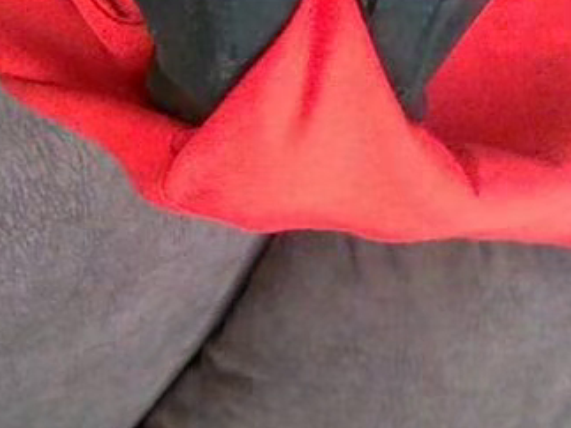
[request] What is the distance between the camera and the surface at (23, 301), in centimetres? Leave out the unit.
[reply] 27.7
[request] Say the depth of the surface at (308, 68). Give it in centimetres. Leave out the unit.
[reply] 6.2
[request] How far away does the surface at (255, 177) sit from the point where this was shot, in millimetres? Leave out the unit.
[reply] 69
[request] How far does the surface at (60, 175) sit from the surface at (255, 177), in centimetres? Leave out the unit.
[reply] 20.5
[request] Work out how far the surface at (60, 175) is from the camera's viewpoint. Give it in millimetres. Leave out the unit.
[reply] 257
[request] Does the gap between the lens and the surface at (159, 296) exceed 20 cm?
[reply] Yes
